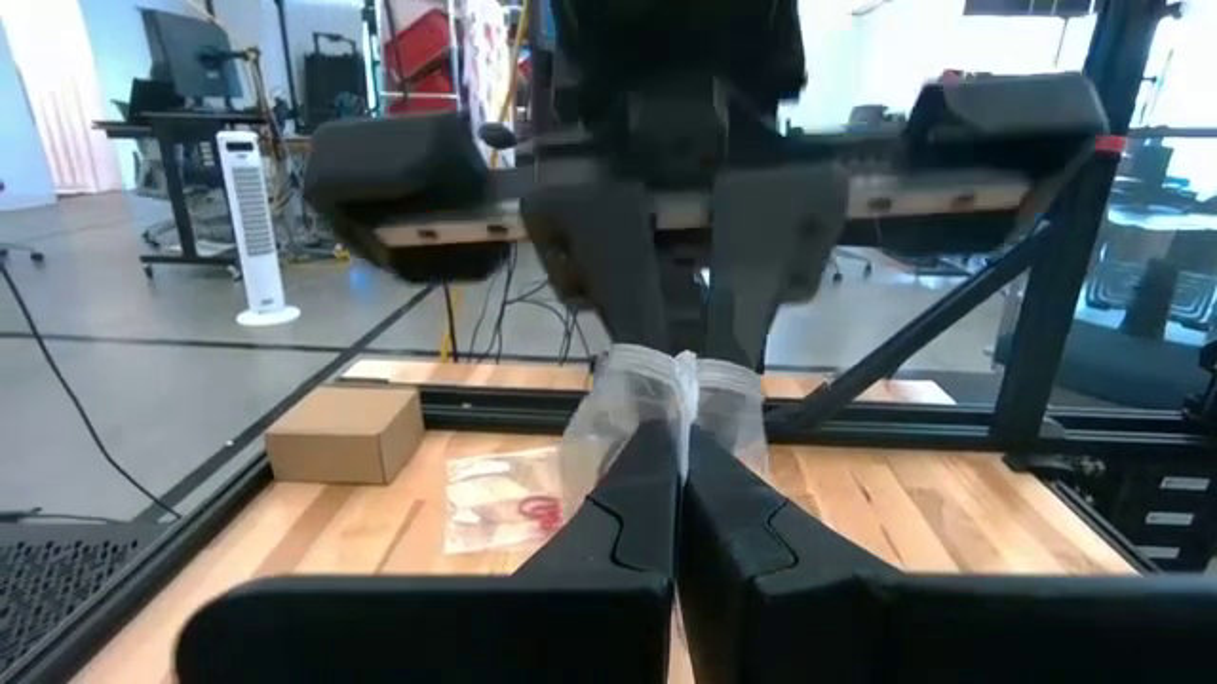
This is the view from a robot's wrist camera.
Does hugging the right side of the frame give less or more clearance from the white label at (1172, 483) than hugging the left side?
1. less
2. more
1.
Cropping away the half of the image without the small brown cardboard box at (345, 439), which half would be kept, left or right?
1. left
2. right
1.
